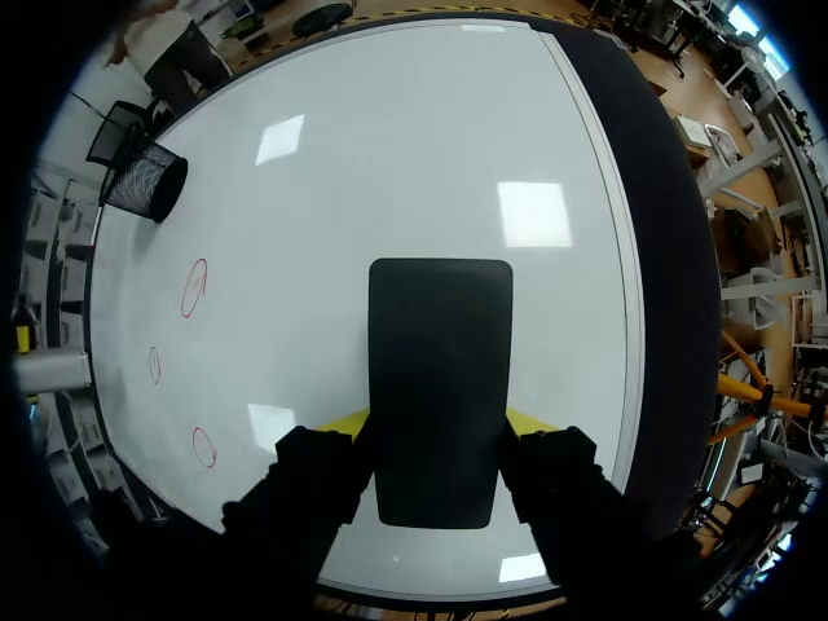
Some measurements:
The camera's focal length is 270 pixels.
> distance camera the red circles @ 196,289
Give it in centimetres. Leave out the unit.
17.3
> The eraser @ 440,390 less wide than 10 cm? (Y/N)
Y
